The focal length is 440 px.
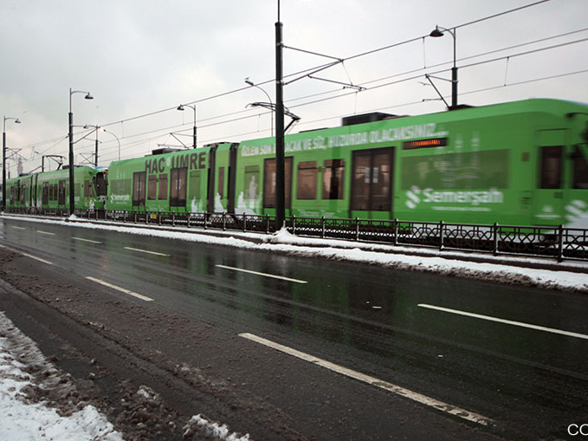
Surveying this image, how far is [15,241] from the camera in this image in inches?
657

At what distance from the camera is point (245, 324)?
5683mm

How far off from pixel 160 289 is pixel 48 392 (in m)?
4.27

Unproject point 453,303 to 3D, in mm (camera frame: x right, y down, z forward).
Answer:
(2570, 1343, 7160)

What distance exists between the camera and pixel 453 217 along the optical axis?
45.2 ft

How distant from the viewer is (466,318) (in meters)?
6.18

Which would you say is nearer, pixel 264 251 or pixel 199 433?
pixel 199 433

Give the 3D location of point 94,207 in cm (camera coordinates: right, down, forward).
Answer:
(-1600, -104, 3536)

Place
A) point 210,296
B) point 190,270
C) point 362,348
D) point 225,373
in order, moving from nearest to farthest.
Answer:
1. point 225,373
2. point 362,348
3. point 210,296
4. point 190,270

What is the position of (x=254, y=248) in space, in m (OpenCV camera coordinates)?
(-1.43, 0.99, 15.79)

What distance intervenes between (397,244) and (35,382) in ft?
39.6

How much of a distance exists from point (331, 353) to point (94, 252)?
35.7 ft

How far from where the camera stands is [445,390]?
370 cm

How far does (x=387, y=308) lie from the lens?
6713 millimetres

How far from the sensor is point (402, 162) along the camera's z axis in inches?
590

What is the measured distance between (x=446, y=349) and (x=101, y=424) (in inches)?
135

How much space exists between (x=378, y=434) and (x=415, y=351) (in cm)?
186

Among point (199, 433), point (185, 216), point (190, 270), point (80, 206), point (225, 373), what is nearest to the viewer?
point (199, 433)

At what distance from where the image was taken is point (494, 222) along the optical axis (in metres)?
12.6

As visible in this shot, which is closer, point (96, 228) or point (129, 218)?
point (96, 228)

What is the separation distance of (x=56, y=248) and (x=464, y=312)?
13.0 meters

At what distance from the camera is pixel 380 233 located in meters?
15.3
